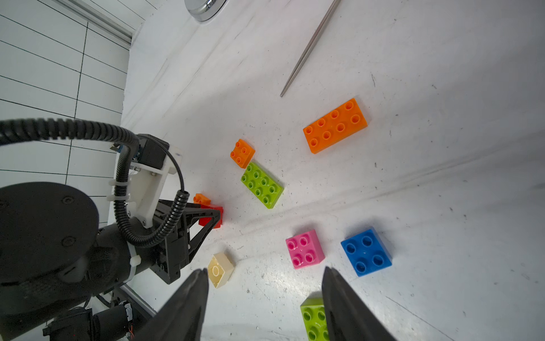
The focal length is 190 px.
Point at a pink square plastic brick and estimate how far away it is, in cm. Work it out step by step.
Location: (303, 244)
Edge pixels: (290, 255), (320, 245)
Size in pixels = sqrt((320 - 290)^2 + (255 - 245)^2) = 32 px
Physical size ≈ 3.6 cm
Distance = focal length * physical size / size in pixels = 190 * 3.6 / 32 = 21.4 cm
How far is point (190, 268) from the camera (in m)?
0.345
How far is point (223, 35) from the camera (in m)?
0.366
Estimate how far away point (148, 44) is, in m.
0.570
